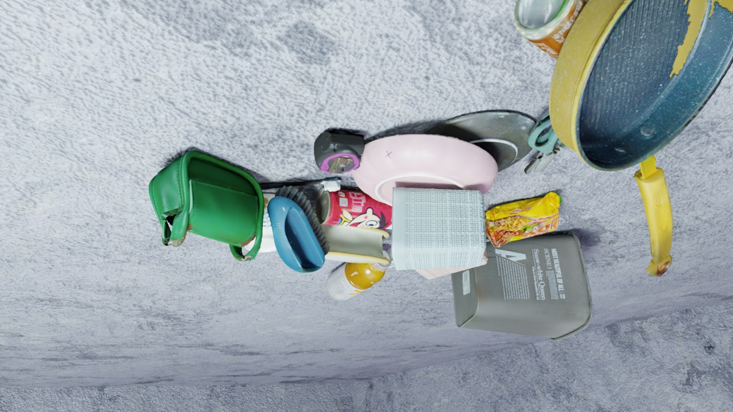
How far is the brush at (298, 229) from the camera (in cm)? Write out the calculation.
Edges: (280, 188), (315, 271)
Real span across the line of sight ~ 12.4 cm
Apparent span = sqrt((315 - 280)**2 + (271 - 188)**2) = 90 px
Focal length ~ 530 px
Distance = focal length * real span / apparent span = 530 * 12.4 / 90 = 73.0 cm
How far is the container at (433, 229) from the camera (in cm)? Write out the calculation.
Edges: (392, 229), (485, 229)
Real span across the line of sight ~ 11.7 cm
Apparent span = 485 - 392 = 93 px
Distance = focal length * real span / apparent span = 530 * 11.7 / 93 = 66.7 cm
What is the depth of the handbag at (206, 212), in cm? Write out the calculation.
Edges: (152, 205), (264, 205)
Real span across the line of sight ~ 13.5 cm
Apparent span = 264 - 152 = 112 px
Distance = focal length * real span / apparent span = 530 * 13.5 / 112 = 63.9 cm
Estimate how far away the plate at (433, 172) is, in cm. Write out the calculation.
Edges: (352, 177), (494, 159)
Real span across the line of sight ~ 18.6 cm
Apparent span = sqrt((494 - 352)**2 + (177 - 159)**2) = 143 px
Distance = focal length * real span / apparent span = 530 * 18.6 / 143 = 68.9 cm
